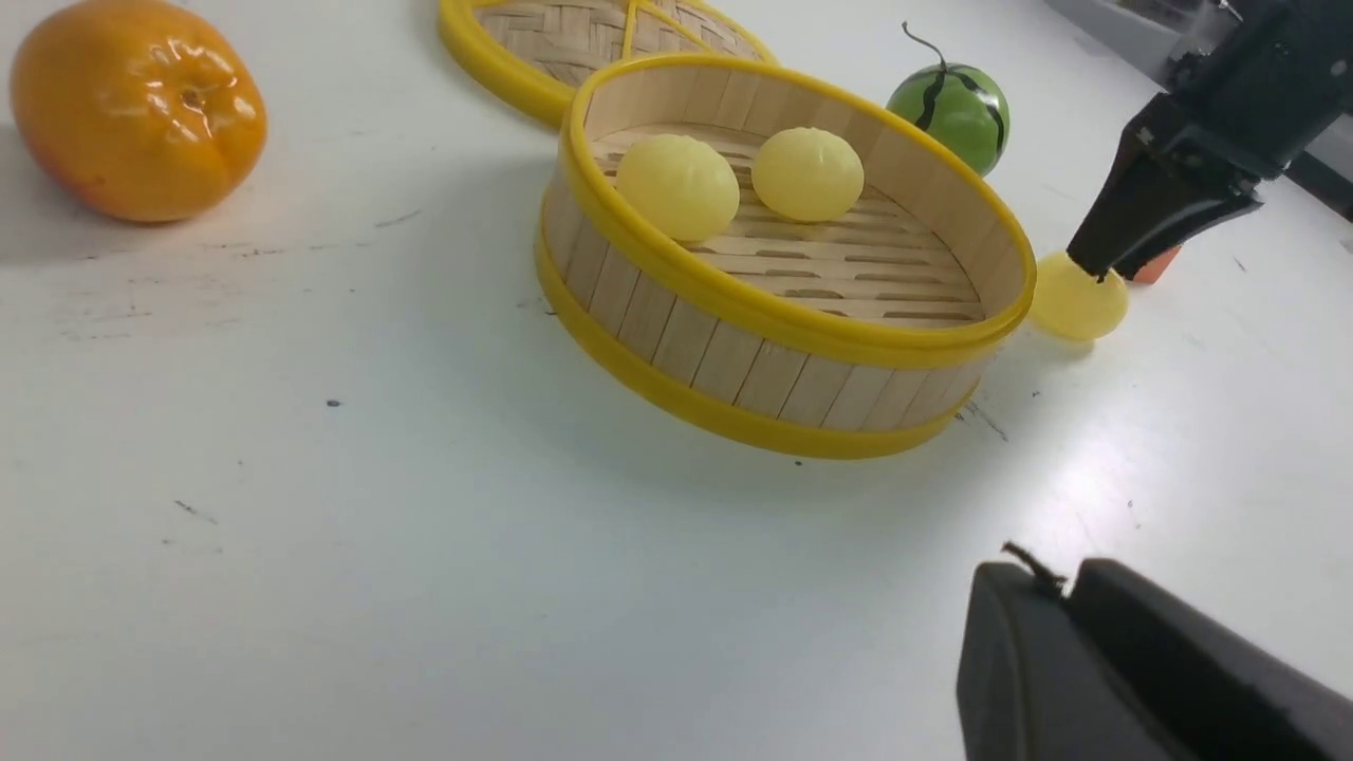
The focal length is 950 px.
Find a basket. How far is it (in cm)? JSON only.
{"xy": [805, 334], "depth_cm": 34.6}
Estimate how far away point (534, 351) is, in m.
0.387
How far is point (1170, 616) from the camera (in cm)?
10.1
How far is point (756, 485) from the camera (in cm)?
37.0
